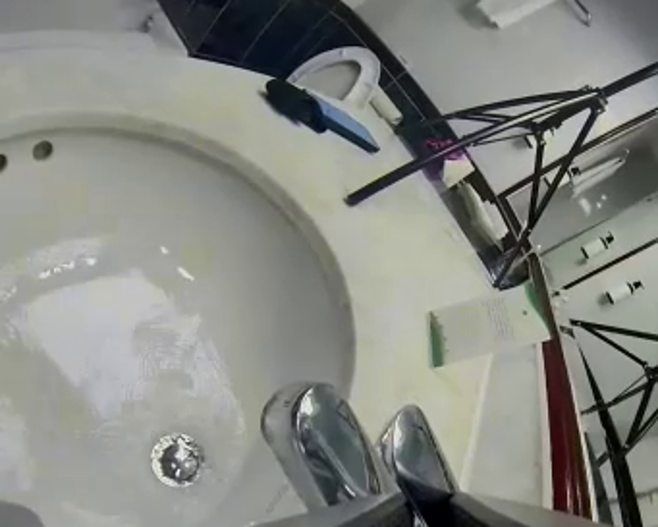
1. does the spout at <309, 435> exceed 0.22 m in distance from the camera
No
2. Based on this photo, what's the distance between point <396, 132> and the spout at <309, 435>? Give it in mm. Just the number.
899
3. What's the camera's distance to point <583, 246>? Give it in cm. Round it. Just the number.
99
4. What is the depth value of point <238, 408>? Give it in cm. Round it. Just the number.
31
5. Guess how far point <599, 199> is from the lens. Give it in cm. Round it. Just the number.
93
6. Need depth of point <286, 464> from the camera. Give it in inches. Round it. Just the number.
4
